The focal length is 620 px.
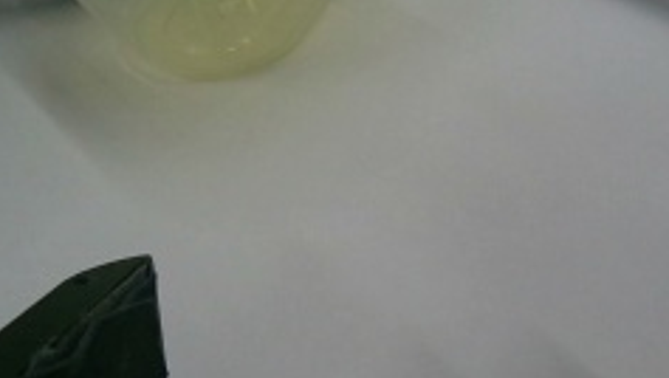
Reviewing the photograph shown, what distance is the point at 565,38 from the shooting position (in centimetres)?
18.5

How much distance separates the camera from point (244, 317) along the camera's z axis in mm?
151

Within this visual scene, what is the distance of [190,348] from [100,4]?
0.350 ft

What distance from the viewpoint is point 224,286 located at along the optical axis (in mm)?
158

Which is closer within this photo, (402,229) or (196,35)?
(402,229)

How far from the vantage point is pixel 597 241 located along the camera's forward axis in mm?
143

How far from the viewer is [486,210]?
0.155m

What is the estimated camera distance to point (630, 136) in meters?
0.159

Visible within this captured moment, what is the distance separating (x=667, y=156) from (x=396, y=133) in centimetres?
7.2

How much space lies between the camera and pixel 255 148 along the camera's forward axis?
18.4cm

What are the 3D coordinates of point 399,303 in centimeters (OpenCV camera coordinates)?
(1.6, 2.7, 14.4)

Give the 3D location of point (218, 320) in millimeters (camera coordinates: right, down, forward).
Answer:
(-28, 33, 152)

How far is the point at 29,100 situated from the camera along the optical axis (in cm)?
21.8

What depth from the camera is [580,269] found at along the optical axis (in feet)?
0.457

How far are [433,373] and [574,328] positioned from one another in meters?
0.033

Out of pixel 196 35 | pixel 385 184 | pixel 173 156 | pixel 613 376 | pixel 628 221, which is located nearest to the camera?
pixel 613 376

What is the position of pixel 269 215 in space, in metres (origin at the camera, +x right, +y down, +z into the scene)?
(-0.017, 0.008, 0.168)

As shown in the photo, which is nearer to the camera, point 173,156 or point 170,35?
point 173,156

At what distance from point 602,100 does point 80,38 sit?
17.9 centimetres

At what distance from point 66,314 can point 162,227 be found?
10.0 centimetres

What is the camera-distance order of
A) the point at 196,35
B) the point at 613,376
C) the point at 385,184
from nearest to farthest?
the point at 613,376 → the point at 385,184 → the point at 196,35

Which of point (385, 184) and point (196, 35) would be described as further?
point (196, 35)

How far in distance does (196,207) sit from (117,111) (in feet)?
0.173
